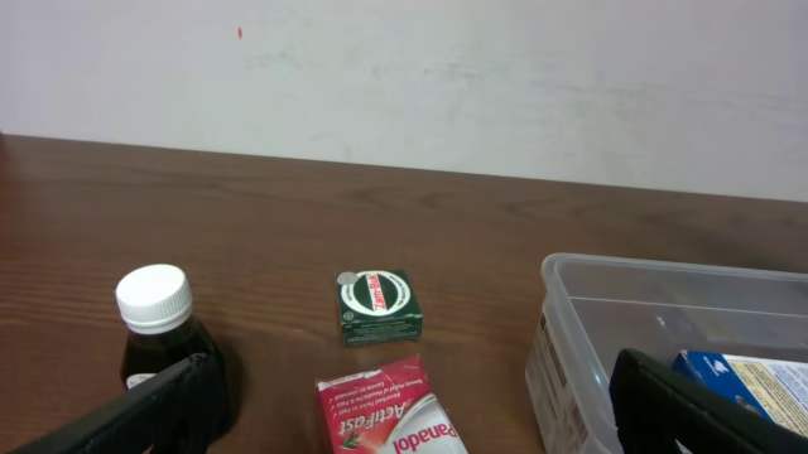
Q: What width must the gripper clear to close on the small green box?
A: 6.1 centimetres
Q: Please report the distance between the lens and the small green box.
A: 32.0 centimetres
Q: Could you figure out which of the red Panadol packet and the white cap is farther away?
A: The red Panadol packet
